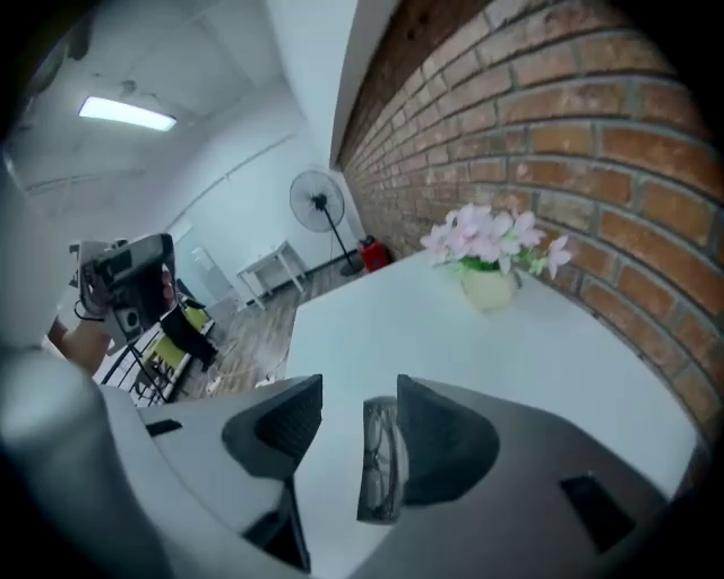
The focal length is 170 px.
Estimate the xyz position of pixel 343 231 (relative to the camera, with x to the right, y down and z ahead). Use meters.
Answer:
(-0.292, -0.950, 2.539)

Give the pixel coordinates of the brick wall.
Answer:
(588, 126)

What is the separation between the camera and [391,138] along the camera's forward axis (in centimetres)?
57.6

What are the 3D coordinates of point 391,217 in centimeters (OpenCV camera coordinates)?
(19.8, -50.3, 108.0)

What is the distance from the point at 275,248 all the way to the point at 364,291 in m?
2.14

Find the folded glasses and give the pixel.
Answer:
(385, 444)

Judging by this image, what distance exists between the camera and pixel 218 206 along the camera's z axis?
6.565 feet

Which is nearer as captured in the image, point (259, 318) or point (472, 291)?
point (472, 291)

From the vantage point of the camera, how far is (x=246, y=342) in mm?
1901

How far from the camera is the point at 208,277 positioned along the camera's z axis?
252.5cm

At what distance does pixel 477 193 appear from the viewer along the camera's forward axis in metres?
0.35

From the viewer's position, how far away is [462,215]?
0.22 metres

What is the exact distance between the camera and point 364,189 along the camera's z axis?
1.41 metres

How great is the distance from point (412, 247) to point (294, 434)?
1.02m

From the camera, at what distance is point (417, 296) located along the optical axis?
0.39m

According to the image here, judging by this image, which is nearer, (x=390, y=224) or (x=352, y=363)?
(x=352, y=363)

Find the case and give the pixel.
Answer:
(379,492)

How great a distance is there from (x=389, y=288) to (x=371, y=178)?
1020mm

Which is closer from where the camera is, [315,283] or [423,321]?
[423,321]

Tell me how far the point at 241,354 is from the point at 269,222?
1.90m
